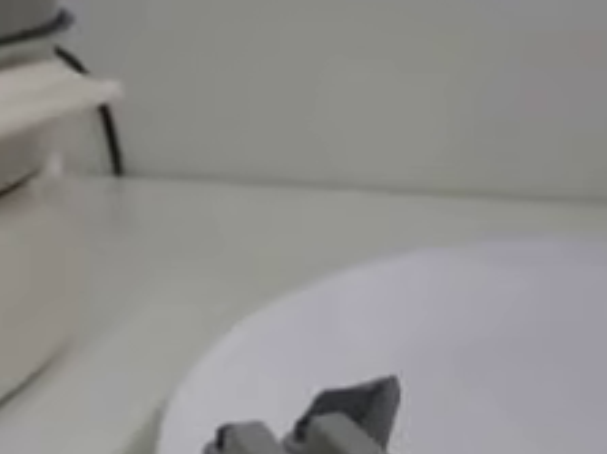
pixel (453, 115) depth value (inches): 24
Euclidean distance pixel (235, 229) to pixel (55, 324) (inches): 7
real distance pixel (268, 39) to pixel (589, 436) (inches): 16
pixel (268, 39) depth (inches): 26
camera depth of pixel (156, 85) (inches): 27
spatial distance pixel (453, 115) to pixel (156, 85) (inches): 9
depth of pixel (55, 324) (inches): 17
